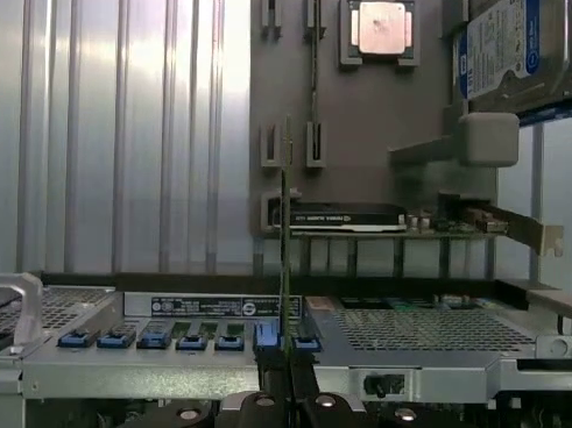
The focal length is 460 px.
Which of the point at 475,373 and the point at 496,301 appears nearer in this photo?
the point at 475,373

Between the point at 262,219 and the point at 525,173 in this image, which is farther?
the point at 525,173

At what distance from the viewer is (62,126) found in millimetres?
371

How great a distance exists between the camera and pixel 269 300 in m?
0.374

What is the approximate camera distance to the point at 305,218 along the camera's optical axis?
0.311 m

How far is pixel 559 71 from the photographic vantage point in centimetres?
25.5

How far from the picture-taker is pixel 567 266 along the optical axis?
41.1 cm

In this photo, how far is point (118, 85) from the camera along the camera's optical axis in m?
0.374

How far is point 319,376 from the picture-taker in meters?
0.223

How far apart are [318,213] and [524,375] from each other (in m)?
0.148

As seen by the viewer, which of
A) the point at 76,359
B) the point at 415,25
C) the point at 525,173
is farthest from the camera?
the point at 525,173

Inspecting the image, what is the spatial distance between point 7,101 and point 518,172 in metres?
0.441

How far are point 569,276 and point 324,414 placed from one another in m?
0.388

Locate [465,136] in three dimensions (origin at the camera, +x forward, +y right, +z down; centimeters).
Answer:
(25.4, 9.8, -4.3)

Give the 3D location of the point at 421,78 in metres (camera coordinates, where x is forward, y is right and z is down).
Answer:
(0.385, 0.113, -0.114)

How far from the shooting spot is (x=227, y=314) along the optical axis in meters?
0.371

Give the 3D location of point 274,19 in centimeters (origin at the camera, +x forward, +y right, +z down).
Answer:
(36.1, -0.9, -15.7)

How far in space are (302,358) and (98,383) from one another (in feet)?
0.396

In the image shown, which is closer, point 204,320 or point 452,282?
point 204,320

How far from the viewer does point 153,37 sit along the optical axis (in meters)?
0.374

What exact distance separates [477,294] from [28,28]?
435mm

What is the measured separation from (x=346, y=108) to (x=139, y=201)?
0.622 ft

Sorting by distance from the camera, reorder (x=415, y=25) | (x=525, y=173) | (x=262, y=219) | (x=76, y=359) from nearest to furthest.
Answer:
(x=76, y=359) < (x=262, y=219) < (x=415, y=25) < (x=525, y=173)
